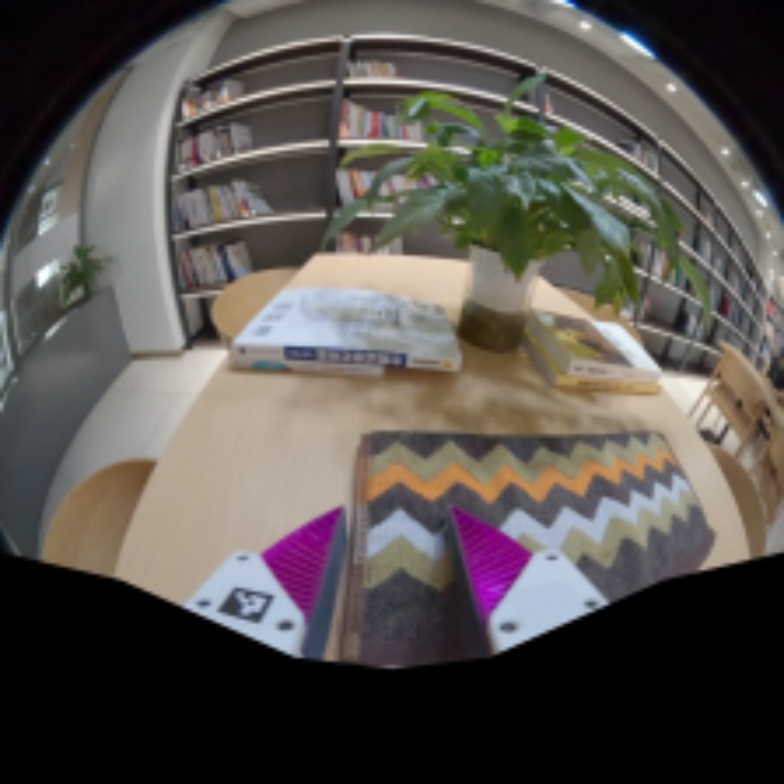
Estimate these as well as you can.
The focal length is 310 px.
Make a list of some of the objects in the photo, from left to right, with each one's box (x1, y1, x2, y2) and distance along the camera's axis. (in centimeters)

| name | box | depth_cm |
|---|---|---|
| wooden chair | [210, 266, 298, 343] | 64.3 |
| white book | [224, 242, 252, 276] | 162.9 |
| white book | [231, 287, 462, 371] | 35.7 |
| zigzag patterned cloth | [343, 430, 714, 665] | 18.0 |
| yellow book | [525, 332, 662, 396] | 34.3 |
| wooden chair | [560, 287, 644, 346] | 77.6 |

